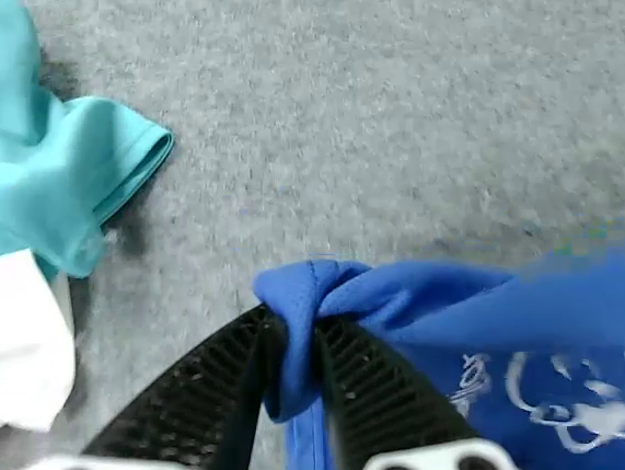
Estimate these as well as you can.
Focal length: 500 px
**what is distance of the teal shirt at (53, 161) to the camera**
24.0 centimeters, roughly.

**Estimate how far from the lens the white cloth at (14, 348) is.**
Around 25.2 centimeters.

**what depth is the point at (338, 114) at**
Its depth is about 30.6 centimeters.

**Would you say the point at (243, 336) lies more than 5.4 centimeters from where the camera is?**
Yep

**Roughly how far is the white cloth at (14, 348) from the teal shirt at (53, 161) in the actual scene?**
roughly 9.6 centimeters

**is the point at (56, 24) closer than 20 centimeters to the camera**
Nope

